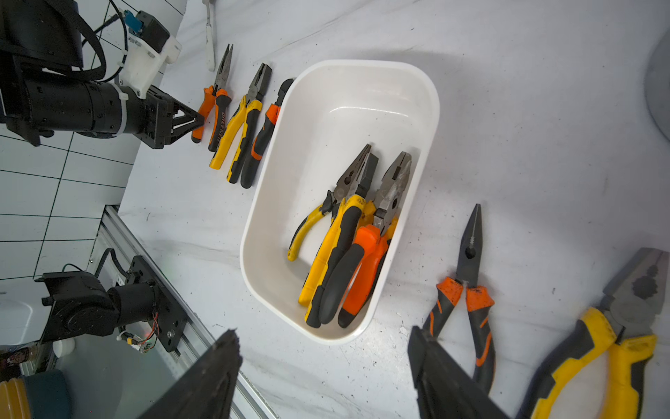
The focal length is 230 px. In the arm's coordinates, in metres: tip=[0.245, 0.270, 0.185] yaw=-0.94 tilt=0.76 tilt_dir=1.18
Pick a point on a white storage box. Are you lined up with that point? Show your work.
White storage box: at (362, 65)
Spot straight below the gripper: (399, 287)
Gap right in the image ≈ -0.014 m
Gap up in the image ≈ 0.197 m
Image right, in the arm's axes = (cos(yaw), sin(yaw)) = (cos(-0.94), sin(-0.94)) = (0.590, -0.808)
Image up, in the arm's axes = (-sin(yaw), cos(yaw)) = (0.808, 0.590)
Move = gap right × image right + gap up × image up = -0.014 × (0.590, -0.808) + 0.197 × (0.808, 0.590) = (0.151, 0.128) m
Target = tip + move = (0.245, 0.270) + (0.151, 0.128) = (0.396, 0.398) m
Length of the move = √(0.151² + 0.128²) = 0.198 m
Lined up (within 0.02 m)? 0.198 ≥ 0.02, so no
